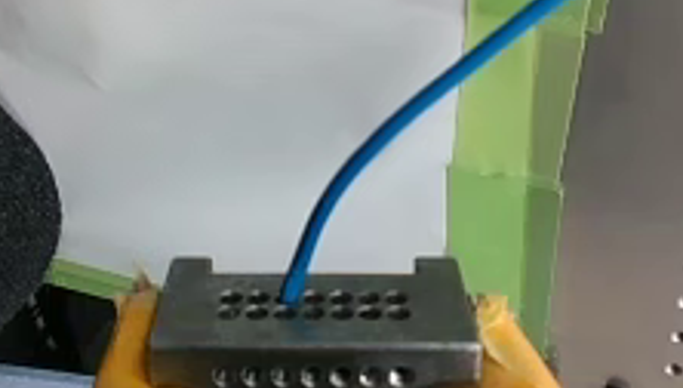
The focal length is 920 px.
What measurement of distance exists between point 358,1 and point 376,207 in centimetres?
9.7

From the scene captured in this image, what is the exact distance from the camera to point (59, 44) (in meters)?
0.42

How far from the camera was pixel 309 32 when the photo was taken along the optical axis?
1.128ft

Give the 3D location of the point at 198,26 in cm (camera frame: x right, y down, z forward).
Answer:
(-5.7, -6.7, 36.9)

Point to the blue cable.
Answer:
(438, 90)

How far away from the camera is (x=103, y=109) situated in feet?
1.40

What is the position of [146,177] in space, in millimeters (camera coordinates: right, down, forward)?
(-94, -8, 439)

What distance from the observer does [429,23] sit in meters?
0.32

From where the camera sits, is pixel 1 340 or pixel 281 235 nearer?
pixel 281 235

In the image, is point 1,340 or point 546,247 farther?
point 1,340

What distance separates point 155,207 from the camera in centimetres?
45.0

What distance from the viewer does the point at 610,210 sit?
13.50 inches

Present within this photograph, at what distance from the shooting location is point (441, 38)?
1.057 feet

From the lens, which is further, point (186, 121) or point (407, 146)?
point (186, 121)

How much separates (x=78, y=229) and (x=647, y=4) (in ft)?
1.03

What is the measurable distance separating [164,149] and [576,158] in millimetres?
187

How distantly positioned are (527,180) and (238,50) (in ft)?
0.40

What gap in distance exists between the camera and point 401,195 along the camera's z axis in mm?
377
